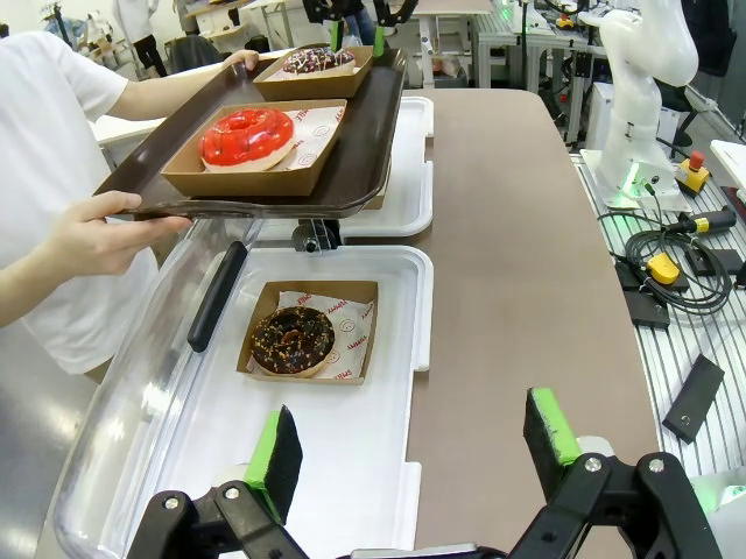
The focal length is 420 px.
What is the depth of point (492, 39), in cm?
195.0
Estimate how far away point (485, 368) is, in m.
0.438
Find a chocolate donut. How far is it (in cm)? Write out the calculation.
Location: (291, 340)
Endpoints: (251, 341), (333, 341)
Size in pixels = 333 - 251 = 82 px
Actual size: about 9.1 cm
Depth = focal length * actual size / size in pixels = 420 * 9.1 / 82 = 46.6 cm
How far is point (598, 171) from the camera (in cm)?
85.9
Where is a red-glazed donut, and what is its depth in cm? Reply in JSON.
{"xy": [250, 140], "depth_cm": 34.1}
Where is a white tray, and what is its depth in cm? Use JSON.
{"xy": [356, 500], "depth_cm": 35.3}
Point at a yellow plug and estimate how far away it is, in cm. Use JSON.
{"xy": [661, 267], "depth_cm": 63.2}
